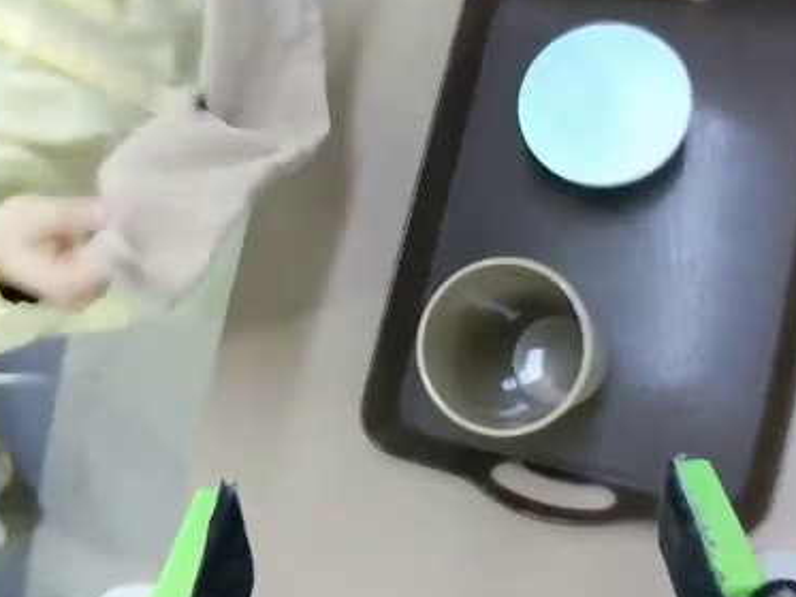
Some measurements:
> Let me know whether the light blue bowl exceeds 7.5 cm in width. Answer yes or no.
yes
> Give the depth of the tan cup relative to the camera. [cm] Answer in a sentence.
The depth of the tan cup is 50.5 cm.
